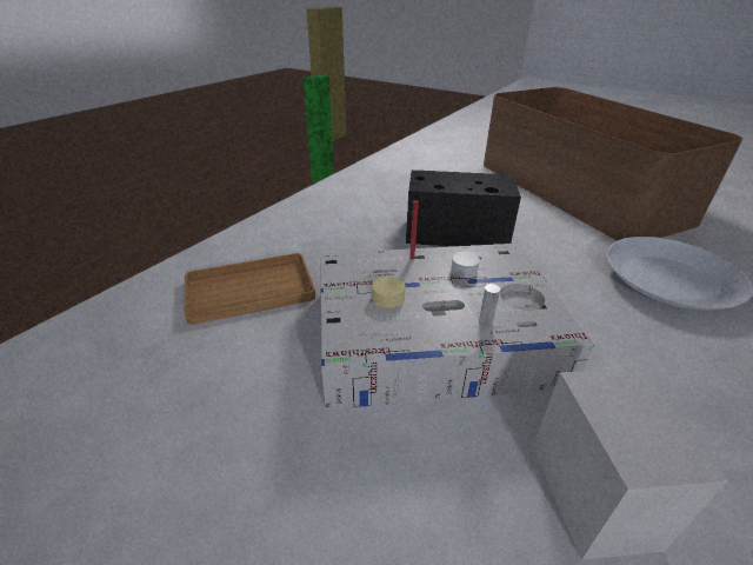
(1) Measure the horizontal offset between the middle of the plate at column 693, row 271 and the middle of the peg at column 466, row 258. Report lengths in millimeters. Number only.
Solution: 243
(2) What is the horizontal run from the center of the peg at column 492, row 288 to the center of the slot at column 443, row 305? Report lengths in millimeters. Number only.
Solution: 37
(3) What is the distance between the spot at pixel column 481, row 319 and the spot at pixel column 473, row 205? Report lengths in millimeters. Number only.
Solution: 198
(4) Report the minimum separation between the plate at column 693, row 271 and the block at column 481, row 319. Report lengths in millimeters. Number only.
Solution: 105
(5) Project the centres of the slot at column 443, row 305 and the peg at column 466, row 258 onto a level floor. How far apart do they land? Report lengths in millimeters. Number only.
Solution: 58
